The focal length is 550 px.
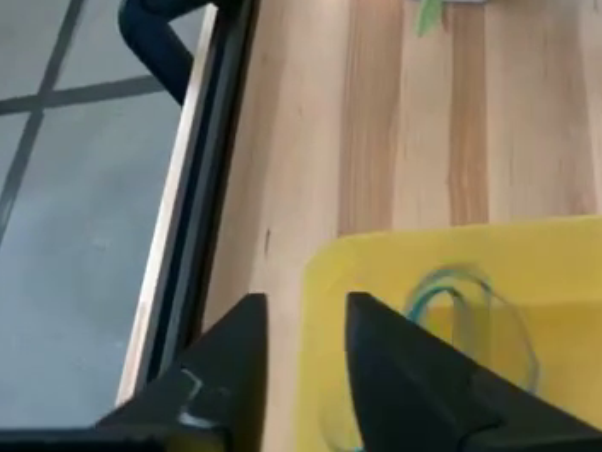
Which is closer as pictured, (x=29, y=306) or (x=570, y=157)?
(x=570, y=157)

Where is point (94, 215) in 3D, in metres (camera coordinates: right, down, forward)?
(-0.634, -0.031, 1.655)

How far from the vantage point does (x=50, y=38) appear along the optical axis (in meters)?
2.141

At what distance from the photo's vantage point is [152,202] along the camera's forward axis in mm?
1588

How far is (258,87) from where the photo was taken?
0.341 metres

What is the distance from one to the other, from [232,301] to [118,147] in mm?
1578

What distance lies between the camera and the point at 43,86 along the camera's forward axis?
2.022m

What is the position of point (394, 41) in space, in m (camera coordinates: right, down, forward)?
(0.053, -0.105, 0.318)

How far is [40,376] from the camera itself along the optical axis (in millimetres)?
1486

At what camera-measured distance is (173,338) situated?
27.5cm

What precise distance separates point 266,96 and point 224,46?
4.8 centimetres

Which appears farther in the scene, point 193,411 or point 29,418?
point 29,418

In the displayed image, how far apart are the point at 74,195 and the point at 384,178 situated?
64.43 inches

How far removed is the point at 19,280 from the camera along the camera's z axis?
65.48 inches

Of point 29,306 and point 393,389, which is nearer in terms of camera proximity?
point 393,389

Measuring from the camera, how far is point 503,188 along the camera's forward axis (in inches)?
10.28

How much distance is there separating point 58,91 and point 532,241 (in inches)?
82.26
